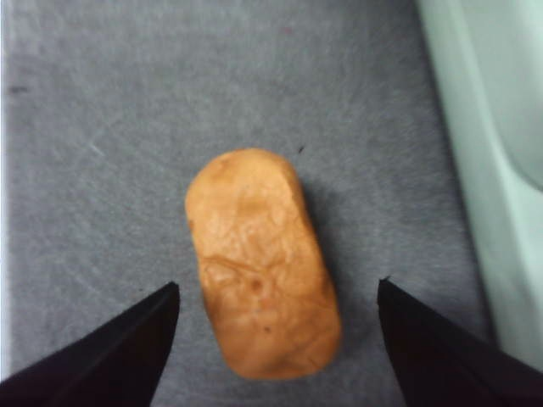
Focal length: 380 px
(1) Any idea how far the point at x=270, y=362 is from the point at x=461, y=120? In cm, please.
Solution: ~12cm.
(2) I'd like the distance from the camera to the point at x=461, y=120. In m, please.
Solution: ~0.15m.
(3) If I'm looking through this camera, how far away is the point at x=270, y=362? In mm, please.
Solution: ~131mm.
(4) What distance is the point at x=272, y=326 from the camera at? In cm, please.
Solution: ~13cm.
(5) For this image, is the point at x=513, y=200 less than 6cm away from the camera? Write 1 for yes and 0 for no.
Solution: 0
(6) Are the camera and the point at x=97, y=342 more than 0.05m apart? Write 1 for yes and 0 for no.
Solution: 1
